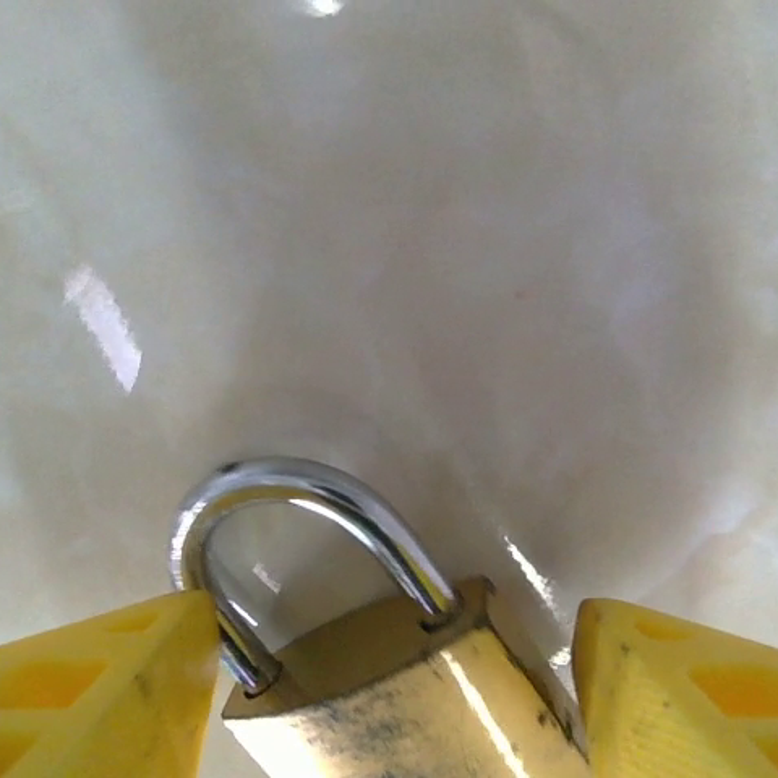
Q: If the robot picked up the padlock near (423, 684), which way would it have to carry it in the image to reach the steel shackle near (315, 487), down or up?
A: Up.
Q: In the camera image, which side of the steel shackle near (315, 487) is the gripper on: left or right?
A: Right.
